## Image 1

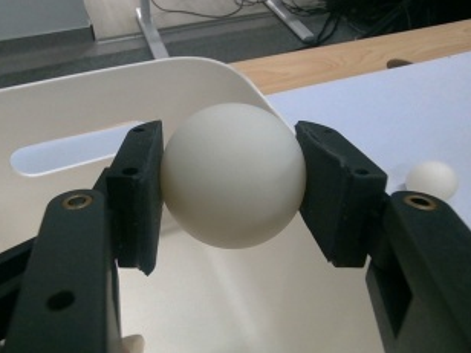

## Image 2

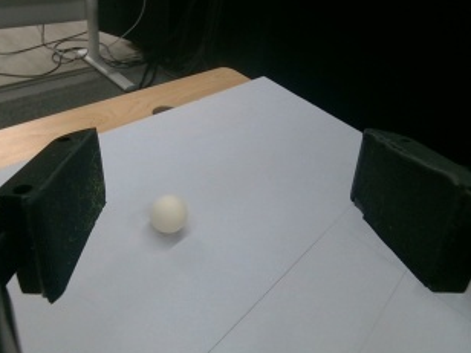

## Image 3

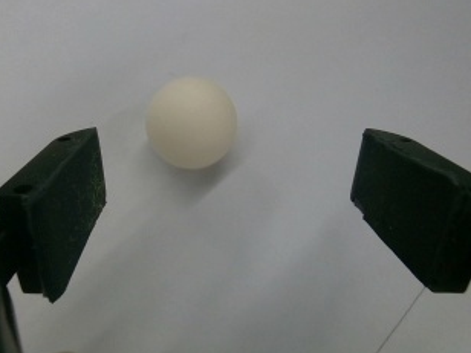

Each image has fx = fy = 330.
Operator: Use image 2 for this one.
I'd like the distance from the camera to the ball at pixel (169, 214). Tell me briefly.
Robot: 33.3 cm, roughly.
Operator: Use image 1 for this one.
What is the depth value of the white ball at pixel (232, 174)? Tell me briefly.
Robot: 9.7 cm from the camera.
